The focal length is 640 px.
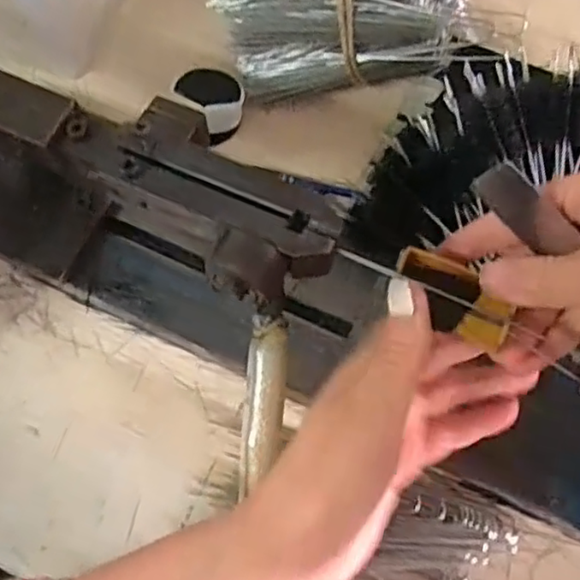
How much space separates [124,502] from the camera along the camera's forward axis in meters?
0.40

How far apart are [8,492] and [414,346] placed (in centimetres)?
29.0

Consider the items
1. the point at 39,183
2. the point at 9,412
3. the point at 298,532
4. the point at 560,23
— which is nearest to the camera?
the point at 298,532

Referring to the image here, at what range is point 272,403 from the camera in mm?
290

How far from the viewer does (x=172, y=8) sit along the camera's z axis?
546mm

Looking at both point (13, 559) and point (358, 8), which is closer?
point (13, 559)

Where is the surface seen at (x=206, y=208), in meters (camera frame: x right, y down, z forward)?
(-0.037, -0.037, 0.282)

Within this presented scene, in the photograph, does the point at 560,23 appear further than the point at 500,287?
Yes

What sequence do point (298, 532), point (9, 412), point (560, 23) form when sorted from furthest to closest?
point (560, 23), point (9, 412), point (298, 532)

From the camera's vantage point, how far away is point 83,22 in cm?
49.0

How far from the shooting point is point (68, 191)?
385 millimetres

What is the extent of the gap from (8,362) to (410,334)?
0.990 ft

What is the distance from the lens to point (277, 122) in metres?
0.49

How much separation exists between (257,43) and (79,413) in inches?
11.47

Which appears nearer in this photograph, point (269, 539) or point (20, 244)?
point (269, 539)

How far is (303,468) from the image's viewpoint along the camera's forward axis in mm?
245

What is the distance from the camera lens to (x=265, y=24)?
0.46 m

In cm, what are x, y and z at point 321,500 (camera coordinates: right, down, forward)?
(1.2, 7.8, 24.2)

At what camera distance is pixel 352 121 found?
493mm

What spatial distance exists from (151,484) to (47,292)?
0.15 meters

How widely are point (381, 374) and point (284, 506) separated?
0.06 metres

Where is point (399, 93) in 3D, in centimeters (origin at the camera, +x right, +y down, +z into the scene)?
(8.8, -15.7, 49.9)

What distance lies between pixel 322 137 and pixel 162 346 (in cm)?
20.3
